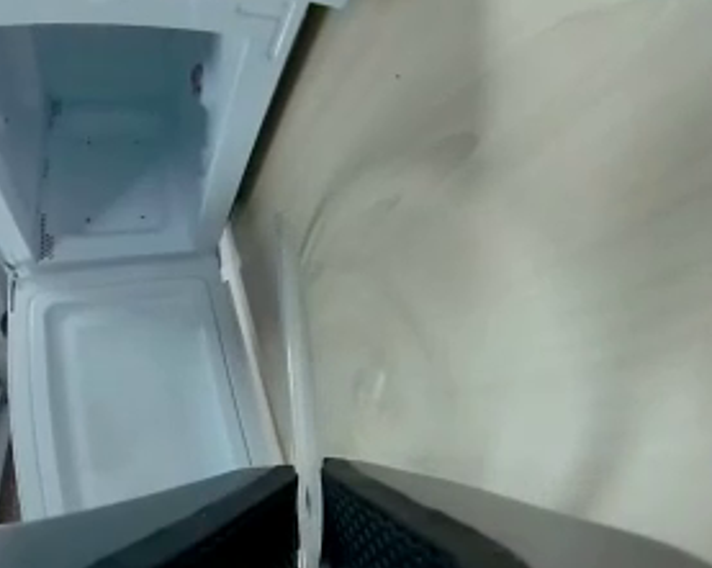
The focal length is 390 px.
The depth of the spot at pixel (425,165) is 0.173 meters.
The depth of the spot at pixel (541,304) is 0.136 meters.
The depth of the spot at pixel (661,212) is 0.098 meters.
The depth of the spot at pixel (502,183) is 0.142 meters.
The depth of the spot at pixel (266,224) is 0.348 meters.
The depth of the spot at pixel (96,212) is 0.401 meters.
